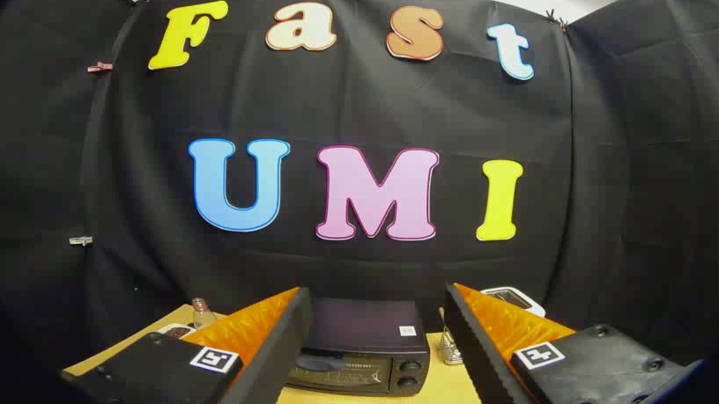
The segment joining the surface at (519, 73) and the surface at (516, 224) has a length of 26.5 inches.
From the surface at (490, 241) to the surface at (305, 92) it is 31.9 inches.
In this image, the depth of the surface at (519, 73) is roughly 35.2 inches.
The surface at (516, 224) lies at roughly 35.2 inches from the camera.
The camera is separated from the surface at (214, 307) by 32.6 inches.
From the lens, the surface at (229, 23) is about 30.3 inches away.
